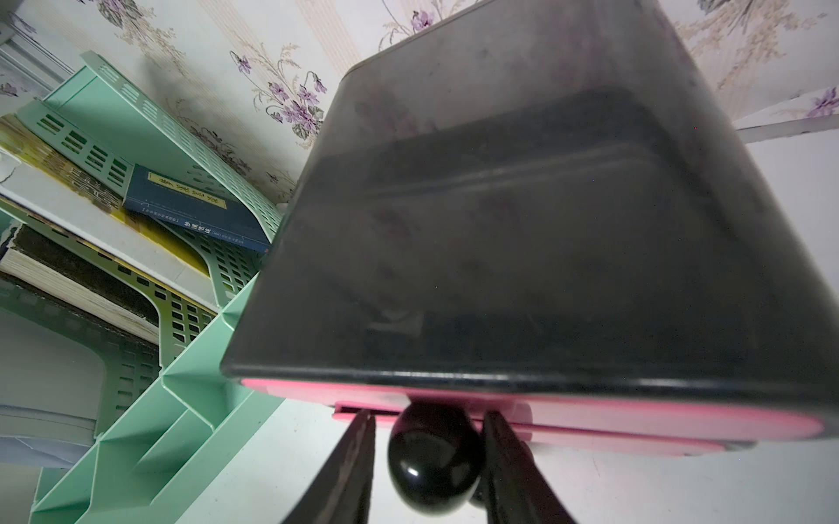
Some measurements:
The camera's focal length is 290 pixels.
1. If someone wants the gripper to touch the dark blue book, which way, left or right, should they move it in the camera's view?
Left
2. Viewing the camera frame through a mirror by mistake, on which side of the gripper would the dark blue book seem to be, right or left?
Right
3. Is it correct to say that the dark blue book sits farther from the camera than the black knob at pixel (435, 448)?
Yes
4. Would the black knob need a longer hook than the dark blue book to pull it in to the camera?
No
